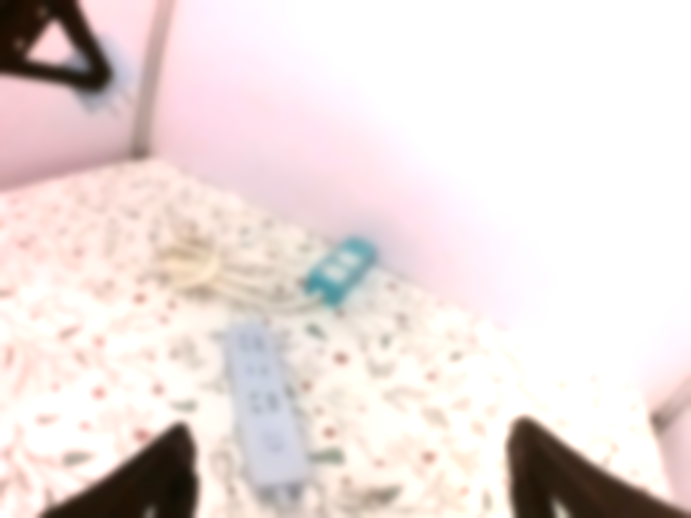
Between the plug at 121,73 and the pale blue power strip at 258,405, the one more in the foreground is the plug.
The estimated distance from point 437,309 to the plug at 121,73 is 0.49 m.
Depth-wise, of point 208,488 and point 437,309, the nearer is point 208,488.
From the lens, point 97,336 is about 0.30 m away.
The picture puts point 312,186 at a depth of 0.61 m.
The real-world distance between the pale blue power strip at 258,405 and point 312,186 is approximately 0.41 m.
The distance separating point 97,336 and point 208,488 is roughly 0.19 m.
